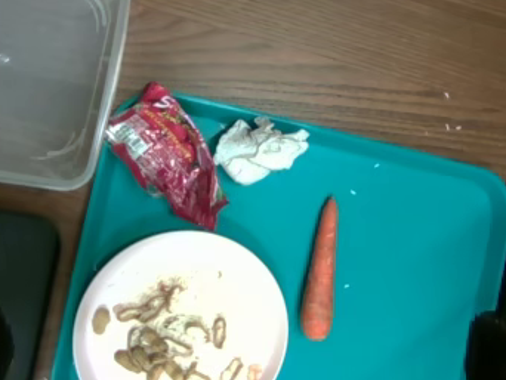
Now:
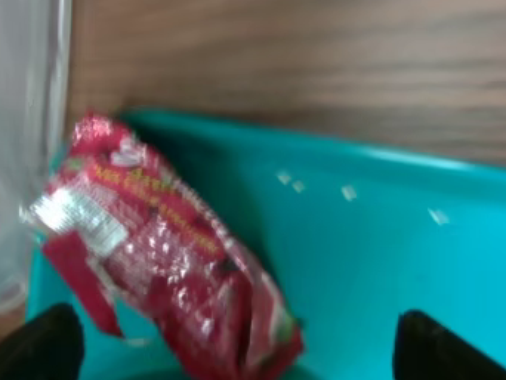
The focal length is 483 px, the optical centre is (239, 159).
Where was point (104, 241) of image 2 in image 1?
[139, 147]
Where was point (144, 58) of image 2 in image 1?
[156, 65]
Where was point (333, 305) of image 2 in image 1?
[240, 186]
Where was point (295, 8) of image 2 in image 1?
[229, 51]
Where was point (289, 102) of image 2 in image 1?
[224, 92]
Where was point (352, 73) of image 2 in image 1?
[251, 82]
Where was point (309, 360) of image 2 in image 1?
[228, 214]
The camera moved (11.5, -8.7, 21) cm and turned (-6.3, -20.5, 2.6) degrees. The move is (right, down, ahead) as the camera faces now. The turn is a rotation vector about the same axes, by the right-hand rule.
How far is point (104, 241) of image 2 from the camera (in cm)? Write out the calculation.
Same point in image 1: (139, 147)
Lens distortion: small
With the camera's turn undone = (139, 147) rotated by (6.3, 20.5, -2.6) degrees = (312, 94)
Disparity in x = 312 - 104 = 208 px
Pixels from centre = 312 - 239 = 73 px
Depth = (focal length * move right - pixels from centre * move ahead) / disparity = (483 * 11.5 - 73 * 21) / 208 = (5554.5 - 1533) / 208 = 4021.5 / 208 = 19.3 cm
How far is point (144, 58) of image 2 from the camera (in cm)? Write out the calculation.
Same point in image 1: (156, 65)
Lens distortion: small
With the camera's turn undone = (156, 65) rotated by (6.3, 20.5, -2.6) degrees = (325, 8)
Disparity in x = 325 - 144 = 181 px
Pixels from centre = 325 - 239 = 86 px
Depth = (focal length * move right - pixels from centre * move ahead) / disparity = (483 * 11.5 - 86 * 21) / 181 = (5554.5 - 1806) / 181 = 3748.5 / 181 = 20.7 cm
